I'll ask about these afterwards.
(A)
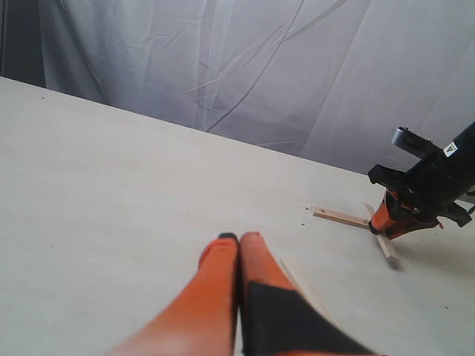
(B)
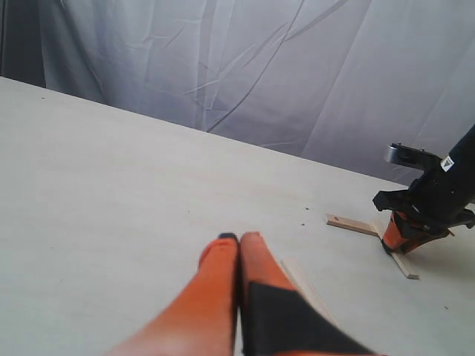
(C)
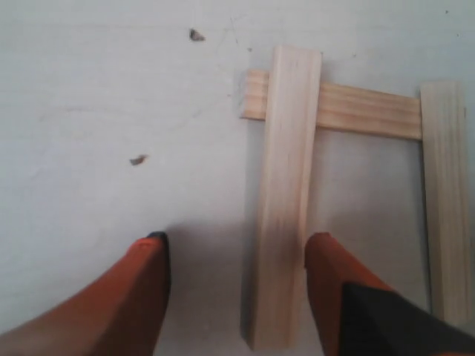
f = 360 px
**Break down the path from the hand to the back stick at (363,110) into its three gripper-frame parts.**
5.2 centimeters right; 3.8 centimeters up; 5.1 centimeters forward.

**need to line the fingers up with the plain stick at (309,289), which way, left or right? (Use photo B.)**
Right.

